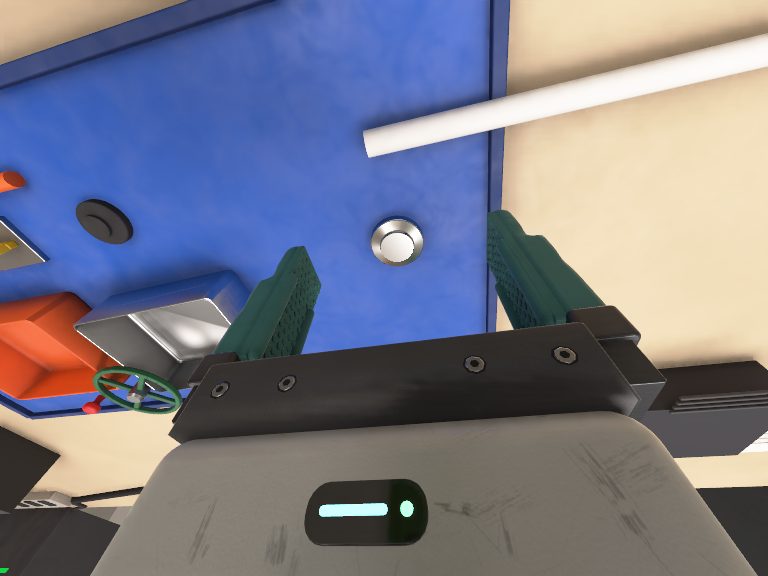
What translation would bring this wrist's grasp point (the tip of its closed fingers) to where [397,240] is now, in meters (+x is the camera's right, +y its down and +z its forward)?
(0.008, -0.032, 0.150)

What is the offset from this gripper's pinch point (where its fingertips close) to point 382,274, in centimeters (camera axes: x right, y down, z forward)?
(-0.8, 0.2, 20.0)

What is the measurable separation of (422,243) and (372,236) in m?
0.056

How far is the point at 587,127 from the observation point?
10.32 inches

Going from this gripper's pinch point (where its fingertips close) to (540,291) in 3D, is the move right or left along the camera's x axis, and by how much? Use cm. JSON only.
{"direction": "right", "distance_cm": 4.2}

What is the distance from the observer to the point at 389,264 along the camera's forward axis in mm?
330

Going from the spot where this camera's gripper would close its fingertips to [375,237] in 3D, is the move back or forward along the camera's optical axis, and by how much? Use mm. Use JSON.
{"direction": "forward", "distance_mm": 156}

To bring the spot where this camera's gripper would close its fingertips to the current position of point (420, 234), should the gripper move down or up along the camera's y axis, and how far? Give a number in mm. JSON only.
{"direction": "up", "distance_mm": 39}

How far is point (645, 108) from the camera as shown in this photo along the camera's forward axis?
252 millimetres

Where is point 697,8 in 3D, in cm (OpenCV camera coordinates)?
(23.8, -21.2, 21.3)

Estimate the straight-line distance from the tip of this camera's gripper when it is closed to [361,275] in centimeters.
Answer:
20.5

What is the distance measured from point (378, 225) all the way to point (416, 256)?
57 mm

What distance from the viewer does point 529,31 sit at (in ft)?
0.733

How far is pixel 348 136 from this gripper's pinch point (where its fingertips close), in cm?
16.6

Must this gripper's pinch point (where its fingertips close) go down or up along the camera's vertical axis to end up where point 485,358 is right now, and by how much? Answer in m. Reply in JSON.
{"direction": "down", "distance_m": 0.034}

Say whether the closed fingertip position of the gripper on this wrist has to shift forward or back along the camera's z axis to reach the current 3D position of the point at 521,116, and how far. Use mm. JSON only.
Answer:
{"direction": "forward", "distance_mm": 76}

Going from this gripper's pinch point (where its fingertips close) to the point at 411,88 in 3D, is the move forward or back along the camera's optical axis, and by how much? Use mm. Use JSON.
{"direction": "forward", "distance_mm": 83}

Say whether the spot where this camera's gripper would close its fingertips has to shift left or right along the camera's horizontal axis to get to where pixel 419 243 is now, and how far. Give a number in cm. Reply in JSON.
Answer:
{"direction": "right", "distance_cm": 3.3}

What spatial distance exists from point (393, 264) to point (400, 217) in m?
0.056

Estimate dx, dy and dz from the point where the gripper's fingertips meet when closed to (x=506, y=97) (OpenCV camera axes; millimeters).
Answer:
(93, -135, 74)
